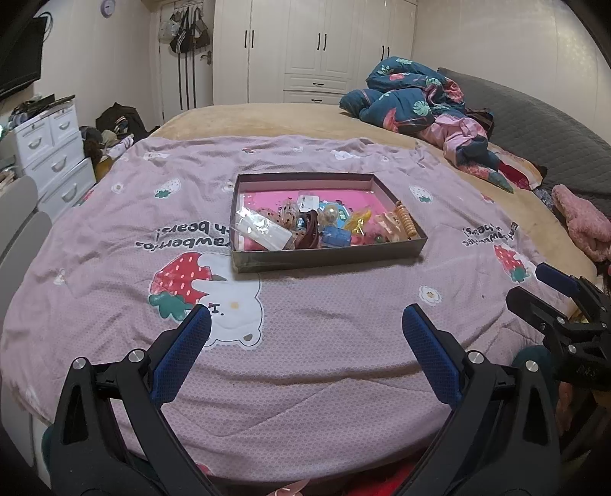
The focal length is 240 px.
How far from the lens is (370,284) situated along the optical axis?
31.0 cm

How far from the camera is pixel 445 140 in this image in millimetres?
915

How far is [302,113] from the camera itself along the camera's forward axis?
1.218 m

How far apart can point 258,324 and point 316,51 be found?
282.3 centimetres

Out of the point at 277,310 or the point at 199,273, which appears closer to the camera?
the point at 277,310

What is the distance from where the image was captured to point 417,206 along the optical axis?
0.463 m

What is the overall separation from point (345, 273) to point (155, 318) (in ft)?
0.840

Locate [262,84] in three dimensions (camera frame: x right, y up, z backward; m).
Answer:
(-0.473, 1.768, -2.147)

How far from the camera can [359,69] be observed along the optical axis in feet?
7.132

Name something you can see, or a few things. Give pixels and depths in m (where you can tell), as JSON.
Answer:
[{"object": "crumpled dark floral duvet", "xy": [404, 99], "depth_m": 1.041}, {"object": "clear packet", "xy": [262, 229]}, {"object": "orange spiral hair tie", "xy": [406, 225]}, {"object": "shallow grey box", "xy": [328, 257], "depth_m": 0.318}, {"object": "yellow clip", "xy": [359, 221], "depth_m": 0.377}, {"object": "grey headboard", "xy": [542, 133]}]

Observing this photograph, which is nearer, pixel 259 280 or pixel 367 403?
pixel 367 403

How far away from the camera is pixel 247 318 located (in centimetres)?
25.1

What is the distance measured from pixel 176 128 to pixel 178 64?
94.32 inches

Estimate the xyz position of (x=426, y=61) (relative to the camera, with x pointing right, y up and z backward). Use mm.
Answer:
(1451, 2184, -1895)

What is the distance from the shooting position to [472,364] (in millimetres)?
59

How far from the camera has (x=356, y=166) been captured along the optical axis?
58.9 centimetres

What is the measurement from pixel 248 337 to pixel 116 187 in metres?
0.488

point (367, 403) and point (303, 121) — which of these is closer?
point (367, 403)
